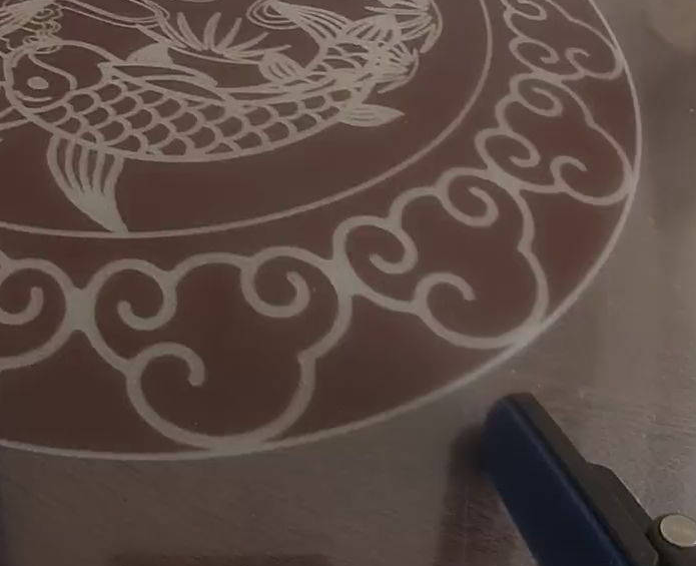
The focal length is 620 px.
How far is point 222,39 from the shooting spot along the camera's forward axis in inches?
6.71

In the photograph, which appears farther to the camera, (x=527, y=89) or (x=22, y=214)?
(x=527, y=89)

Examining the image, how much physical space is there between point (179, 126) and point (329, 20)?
6.6 centimetres

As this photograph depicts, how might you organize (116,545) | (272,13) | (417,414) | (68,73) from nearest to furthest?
(116,545)
(417,414)
(68,73)
(272,13)

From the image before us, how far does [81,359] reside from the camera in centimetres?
11.5

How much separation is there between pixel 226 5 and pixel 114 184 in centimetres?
8.0

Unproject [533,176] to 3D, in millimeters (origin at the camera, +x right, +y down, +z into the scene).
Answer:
(51, -27, 161)

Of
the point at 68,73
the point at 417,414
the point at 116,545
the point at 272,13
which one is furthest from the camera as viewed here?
the point at 272,13

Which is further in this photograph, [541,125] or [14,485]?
[541,125]

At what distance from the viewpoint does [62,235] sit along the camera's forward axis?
0.13 metres

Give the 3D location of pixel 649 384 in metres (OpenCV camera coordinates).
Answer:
(0.073, 0.025, 0.135)

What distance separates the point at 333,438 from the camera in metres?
0.12

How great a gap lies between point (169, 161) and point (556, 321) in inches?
3.96

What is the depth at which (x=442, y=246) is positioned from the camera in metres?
0.14

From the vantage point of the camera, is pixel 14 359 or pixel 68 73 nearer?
pixel 14 359

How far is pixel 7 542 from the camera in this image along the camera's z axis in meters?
0.09

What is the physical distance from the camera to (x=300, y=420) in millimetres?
118

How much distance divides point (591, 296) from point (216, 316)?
3.54 inches

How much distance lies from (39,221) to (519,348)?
0.11 metres

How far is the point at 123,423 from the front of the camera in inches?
4.35

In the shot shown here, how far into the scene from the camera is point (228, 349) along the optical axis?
0.12 metres

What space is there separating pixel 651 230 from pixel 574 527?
0.340 feet

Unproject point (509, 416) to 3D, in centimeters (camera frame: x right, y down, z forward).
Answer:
(3.1, 2.5, 11.1)
